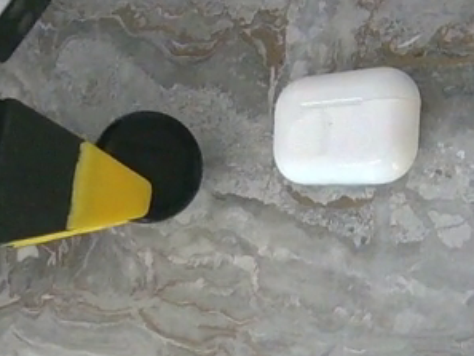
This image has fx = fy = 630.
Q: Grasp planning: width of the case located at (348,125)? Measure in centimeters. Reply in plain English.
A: For the case located at (348,125), the width is 5.8 cm.
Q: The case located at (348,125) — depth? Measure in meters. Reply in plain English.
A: Looking through the camera, the case located at (348,125) is about 0.237 m away.
